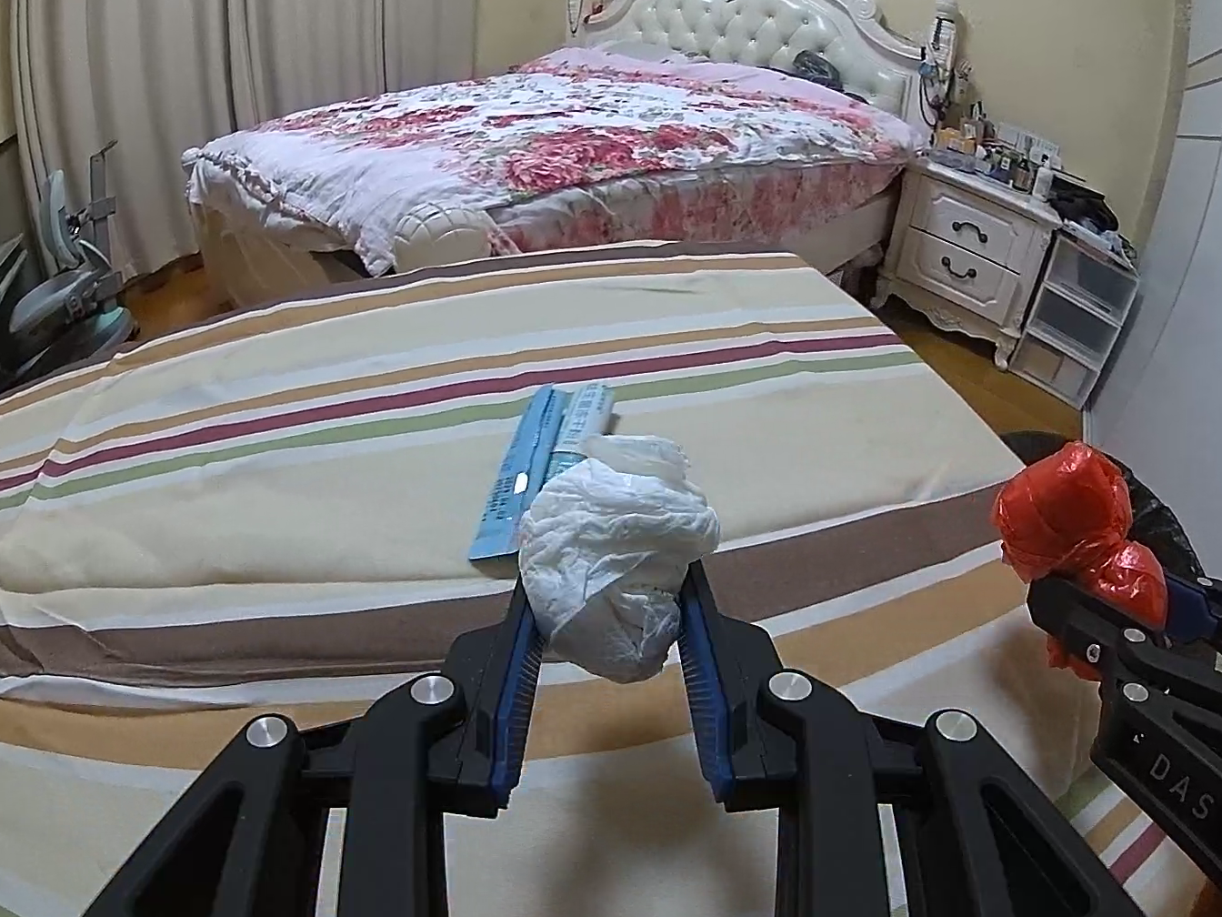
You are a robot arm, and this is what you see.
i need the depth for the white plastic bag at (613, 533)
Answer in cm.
9.7

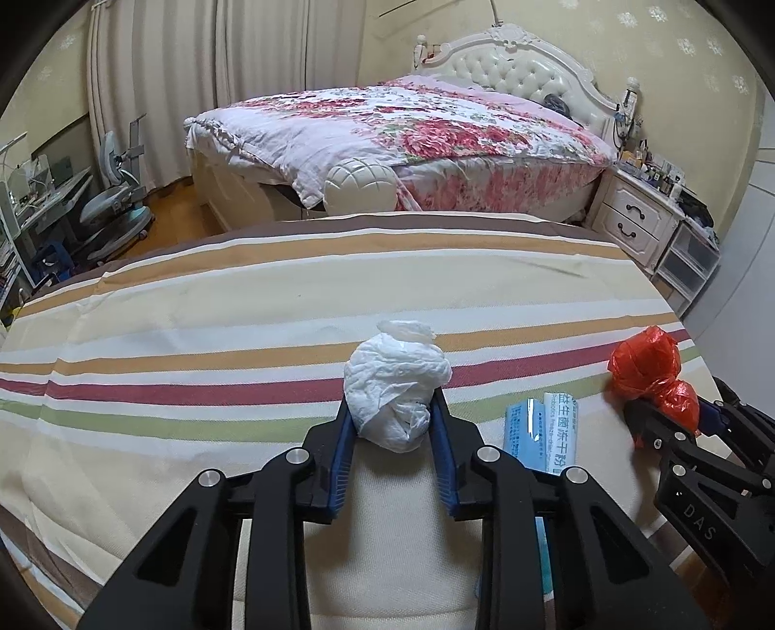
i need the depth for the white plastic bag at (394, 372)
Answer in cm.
9.9

